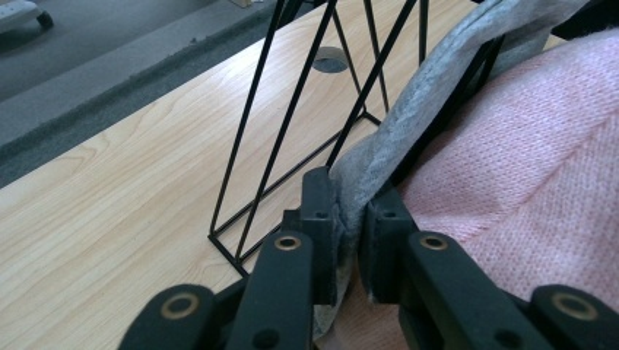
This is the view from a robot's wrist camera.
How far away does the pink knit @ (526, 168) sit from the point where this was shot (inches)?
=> ~3.3 in
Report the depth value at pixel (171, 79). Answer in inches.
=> ~46.2 in
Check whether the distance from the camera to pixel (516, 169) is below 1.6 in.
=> No
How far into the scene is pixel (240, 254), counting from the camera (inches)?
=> ~8.9 in
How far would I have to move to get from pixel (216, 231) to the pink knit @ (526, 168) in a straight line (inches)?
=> ~8.3 in
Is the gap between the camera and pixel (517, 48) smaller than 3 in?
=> No
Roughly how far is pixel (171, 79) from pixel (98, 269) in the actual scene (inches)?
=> ~43.1 in
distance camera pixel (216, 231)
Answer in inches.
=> ~9.6 in
